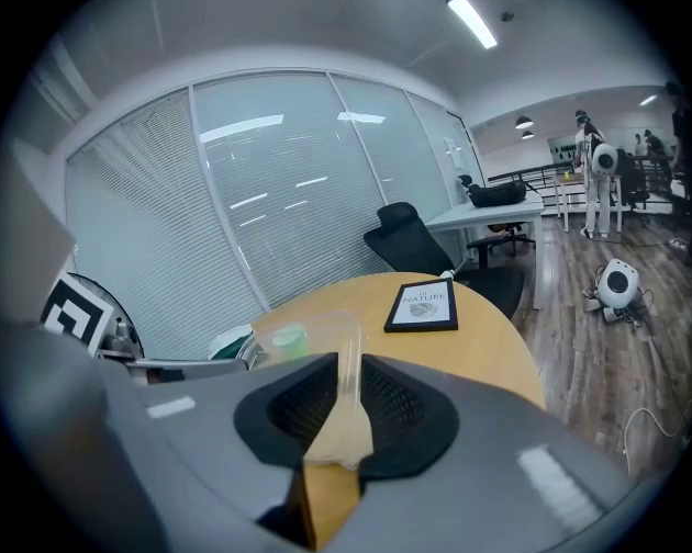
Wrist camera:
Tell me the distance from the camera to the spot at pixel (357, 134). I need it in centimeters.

108.6 centimetres

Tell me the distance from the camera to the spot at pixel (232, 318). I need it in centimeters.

80.0 centimetres

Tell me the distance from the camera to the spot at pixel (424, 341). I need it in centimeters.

28.2 centimetres

